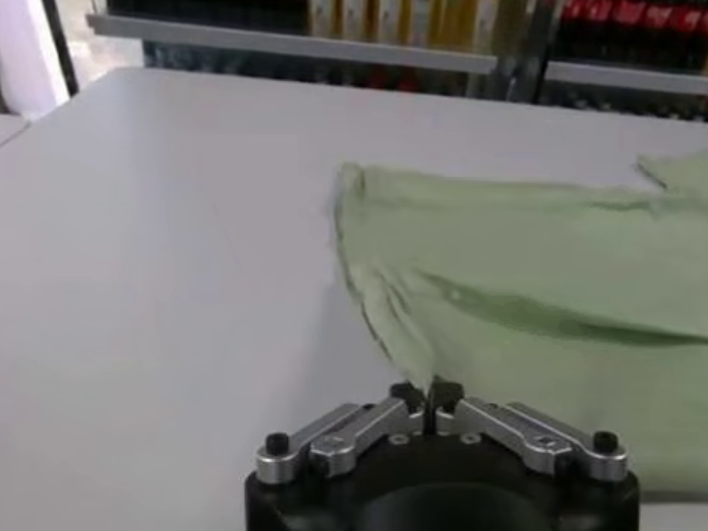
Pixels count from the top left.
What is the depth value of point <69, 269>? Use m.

approx. 0.341 metres

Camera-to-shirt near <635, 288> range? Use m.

approx. 0.354 metres

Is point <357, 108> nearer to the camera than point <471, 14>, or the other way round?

point <357, 108>

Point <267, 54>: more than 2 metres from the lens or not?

no

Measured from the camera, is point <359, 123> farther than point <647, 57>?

no

